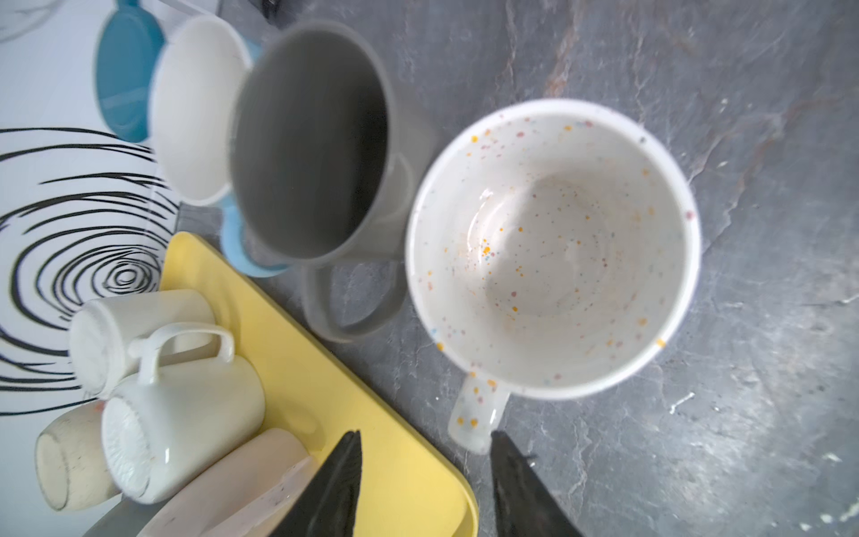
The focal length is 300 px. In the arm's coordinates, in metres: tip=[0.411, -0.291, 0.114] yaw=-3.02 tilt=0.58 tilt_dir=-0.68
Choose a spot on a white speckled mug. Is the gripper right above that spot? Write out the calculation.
White speckled mug: at (553, 239)
Where the gripper would land: (453, 405)
Gap right in the image ≈ 0.034 m
Gap up in the image ≈ 0.065 m
Image right, in the arm's axes = (cos(yaw), sin(yaw)) = (cos(-3.02), sin(-3.02)) = (-0.993, -0.121)
Image up, in the arm's axes = (-sin(yaw), cos(yaw)) = (0.121, -0.993)
Move = gap right * image right + gap up * image up = 0.034 * (-0.993, -0.121) + 0.065 * (0.121, -0.993) = (-0.026, -0.069) m
Goal = tip + move = (0.411, -0.291) + (-0.026, -0.069) = (0.385, -0.360) m
Distance to move = sqrt((-0.026)^2 + (-0.069)^2) = 0.074 m
Lined up (within 0.02 m)? 0.074 >= 0.02, so no
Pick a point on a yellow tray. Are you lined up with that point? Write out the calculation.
Yellow tray: at (416, 498)
Where the gripper would land: (453, 405)
Gap right in the image ≈ -0.057 m
Gap up in the image ≈ -0.116 m
Image right, in the arm's axes = (cos(yaw), sin(yaw)) = (cos(-3.02), sin(-3.02)) = (-0.993, -0.121)
Image up, in the arm's axes = (-sin(yaw), cos(yaw)) = (0.121, -0.993)
Move = gap right * image right + gap up * image up = -0.057 * (-0.993, -0.121) + (-0.116) * (0.121, -0.993) = (0.043, 0.122) m
Goal = tip + move = (0.411, -0.291) + (0.043, 0.122) = (0.454, -0.169) m
Distance to move = sqrt(0.043^2 + 0.122^2) = 0.129 m
Lined up (within 0.02 m)? 0.129 >= 0.02, so no
